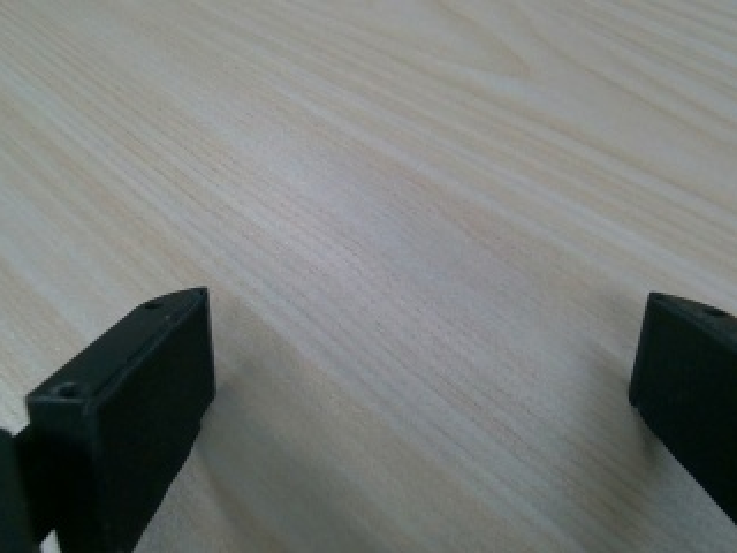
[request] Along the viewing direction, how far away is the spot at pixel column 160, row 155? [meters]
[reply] roughly 0.132 m
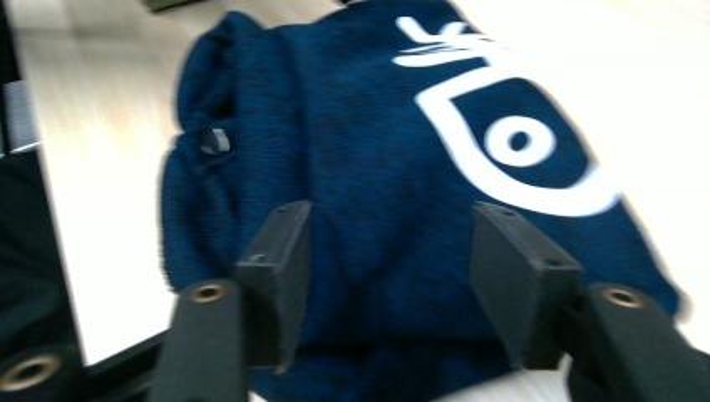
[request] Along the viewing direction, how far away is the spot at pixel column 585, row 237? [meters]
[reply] roughly 0.141 m
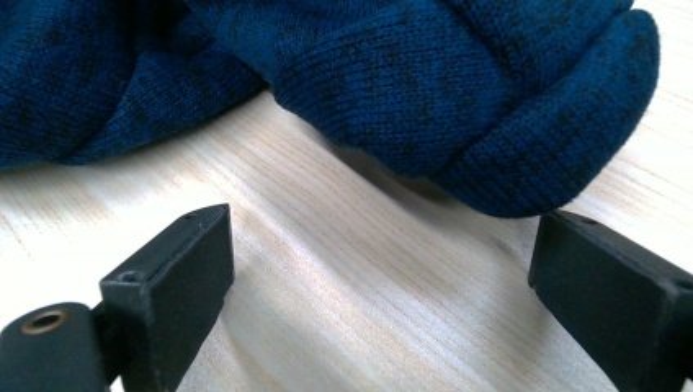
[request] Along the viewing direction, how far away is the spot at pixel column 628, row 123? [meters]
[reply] roughly 0.079 m
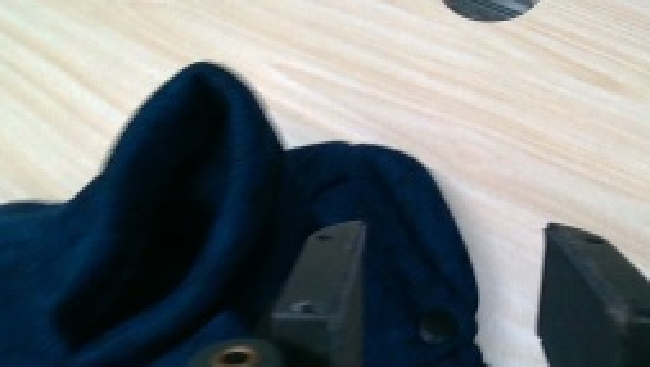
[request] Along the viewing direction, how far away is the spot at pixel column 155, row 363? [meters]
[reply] roughly 0.180 m
